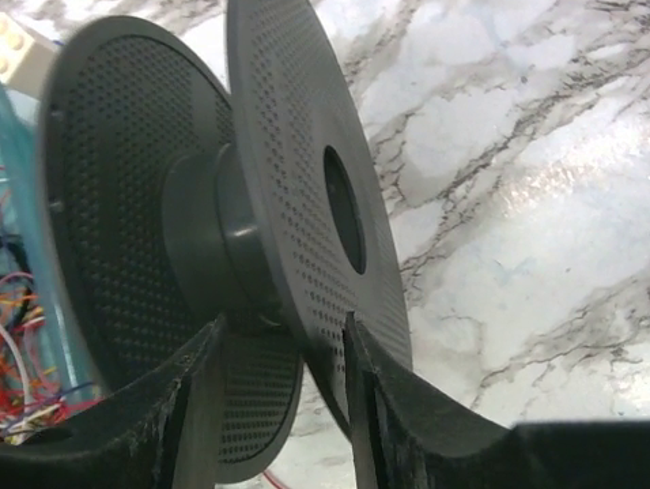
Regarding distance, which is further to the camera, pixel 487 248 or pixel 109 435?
pixel 487 248

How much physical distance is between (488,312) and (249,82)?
0.680 ft

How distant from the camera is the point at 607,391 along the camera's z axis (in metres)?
0.284

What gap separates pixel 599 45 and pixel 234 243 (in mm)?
233

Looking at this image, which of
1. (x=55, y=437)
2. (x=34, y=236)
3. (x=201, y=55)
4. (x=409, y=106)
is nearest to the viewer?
(x=55, y=437)

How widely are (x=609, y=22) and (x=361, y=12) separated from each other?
0.447 feet

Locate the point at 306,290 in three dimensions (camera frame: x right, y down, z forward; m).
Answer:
(-0.005, 0.013, 0.150)

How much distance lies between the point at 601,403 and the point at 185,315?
0.228 m

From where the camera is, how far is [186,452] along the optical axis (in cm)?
9.4

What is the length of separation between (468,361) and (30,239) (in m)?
0.253

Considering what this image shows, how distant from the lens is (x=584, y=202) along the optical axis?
0.290 metres

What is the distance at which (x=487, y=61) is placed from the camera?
30.6cm

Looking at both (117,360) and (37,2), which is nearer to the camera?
(117,360)

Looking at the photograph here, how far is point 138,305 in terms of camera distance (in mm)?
171

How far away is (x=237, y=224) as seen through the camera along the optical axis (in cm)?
18.0

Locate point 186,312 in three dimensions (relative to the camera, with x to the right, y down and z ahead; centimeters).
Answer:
(-4.9, 2.4, 18.7)

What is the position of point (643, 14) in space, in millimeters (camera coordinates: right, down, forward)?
(166, -120, 285)

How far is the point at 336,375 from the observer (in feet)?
0.504

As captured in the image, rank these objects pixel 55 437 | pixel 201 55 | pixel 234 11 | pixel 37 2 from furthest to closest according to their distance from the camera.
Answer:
1. pixel 37 2
2. pixel 201 55
3. pixel 234 11
4. pixel 55 437

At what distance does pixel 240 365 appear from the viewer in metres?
0.197

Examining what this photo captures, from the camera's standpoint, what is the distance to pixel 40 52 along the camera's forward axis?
308mm

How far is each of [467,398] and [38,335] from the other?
29.7cm

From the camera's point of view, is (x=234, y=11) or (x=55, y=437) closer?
(x=55, y=437)
